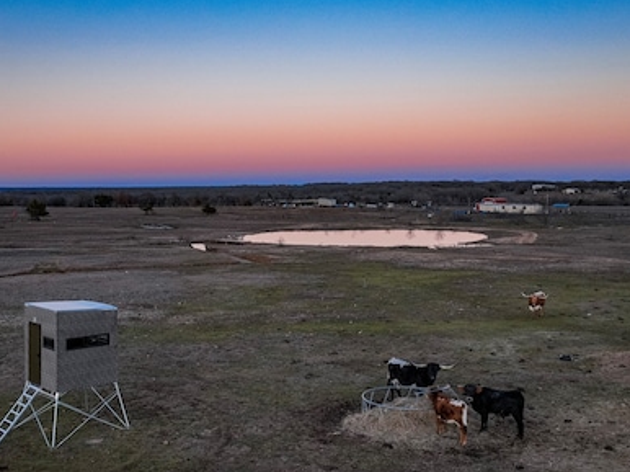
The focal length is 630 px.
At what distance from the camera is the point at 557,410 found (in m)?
16.0

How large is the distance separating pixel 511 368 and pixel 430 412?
19.1ft

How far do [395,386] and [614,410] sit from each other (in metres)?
5.24

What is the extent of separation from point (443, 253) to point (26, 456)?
44.6m

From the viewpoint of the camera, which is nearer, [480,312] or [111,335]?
[111,335]

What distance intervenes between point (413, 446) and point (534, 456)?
7.72ft

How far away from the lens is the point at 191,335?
77.8 ft

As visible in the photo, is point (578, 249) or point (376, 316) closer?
point (376, 316)

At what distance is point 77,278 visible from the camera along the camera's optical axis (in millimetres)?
38116

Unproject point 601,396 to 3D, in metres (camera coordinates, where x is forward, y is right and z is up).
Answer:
(17.11, 7.33, -4.13)

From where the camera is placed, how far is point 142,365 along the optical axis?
777 inches

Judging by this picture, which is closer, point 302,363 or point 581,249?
point 302,363

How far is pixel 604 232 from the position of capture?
244 ft

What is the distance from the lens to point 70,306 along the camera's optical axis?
551 inches

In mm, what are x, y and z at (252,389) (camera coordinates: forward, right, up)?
(17236, -1742, -4199)

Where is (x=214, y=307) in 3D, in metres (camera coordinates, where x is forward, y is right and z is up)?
(29.16, -4.71, -3.36)

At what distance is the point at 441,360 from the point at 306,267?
978 inches

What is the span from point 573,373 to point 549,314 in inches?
357

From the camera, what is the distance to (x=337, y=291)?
34.0m

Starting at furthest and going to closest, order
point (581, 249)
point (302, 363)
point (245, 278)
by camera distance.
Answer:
point (581, 249), point (245, 278), point (302, 363)

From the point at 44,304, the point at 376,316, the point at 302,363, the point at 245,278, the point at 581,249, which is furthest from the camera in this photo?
the point at 581,249

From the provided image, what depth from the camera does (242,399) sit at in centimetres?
1644

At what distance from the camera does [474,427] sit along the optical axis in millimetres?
14704
